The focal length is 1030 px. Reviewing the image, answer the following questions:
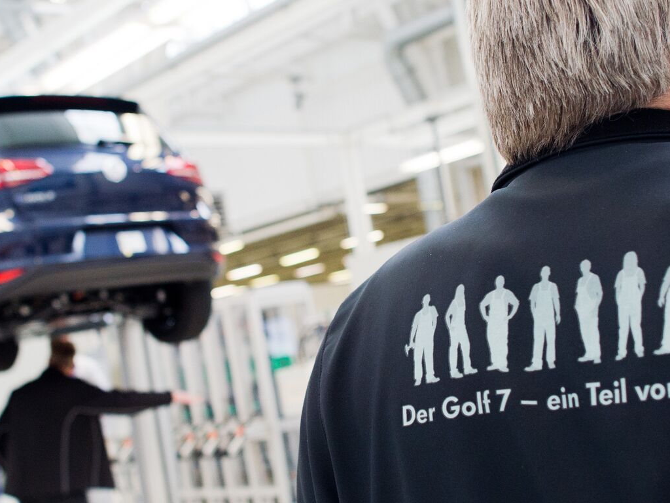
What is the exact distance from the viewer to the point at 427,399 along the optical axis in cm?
108

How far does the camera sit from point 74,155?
4.60 metres

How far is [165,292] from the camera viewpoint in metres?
5.45

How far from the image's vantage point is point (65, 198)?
14.8ft

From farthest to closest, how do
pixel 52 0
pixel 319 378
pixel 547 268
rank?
pixel 52 0 > pixel 319 378 > pixel 547 268

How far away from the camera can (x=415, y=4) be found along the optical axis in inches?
617

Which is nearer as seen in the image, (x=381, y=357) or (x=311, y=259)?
(x=381, y=357)

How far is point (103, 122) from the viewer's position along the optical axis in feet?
15.8

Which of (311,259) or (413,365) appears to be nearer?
(413,365)

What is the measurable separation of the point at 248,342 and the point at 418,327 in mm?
6399

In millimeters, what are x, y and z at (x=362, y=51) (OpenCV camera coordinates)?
(469, -3508, 18203)

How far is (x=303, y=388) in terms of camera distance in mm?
6485

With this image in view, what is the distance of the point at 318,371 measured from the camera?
4.16 ft

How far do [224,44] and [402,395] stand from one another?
17.6 feet

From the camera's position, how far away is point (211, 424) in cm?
757

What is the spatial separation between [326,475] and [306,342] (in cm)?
586

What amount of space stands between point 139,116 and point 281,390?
2.51m

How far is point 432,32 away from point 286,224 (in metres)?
4.60

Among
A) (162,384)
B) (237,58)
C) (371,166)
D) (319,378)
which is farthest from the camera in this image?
(371,166)

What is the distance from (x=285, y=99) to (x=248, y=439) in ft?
42.4

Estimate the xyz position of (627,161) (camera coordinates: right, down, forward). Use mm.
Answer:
(274, -85, 995)

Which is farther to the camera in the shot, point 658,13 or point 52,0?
point 52,0

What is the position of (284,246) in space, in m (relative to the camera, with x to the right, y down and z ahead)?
(-0.98, -0.10, 20.03)
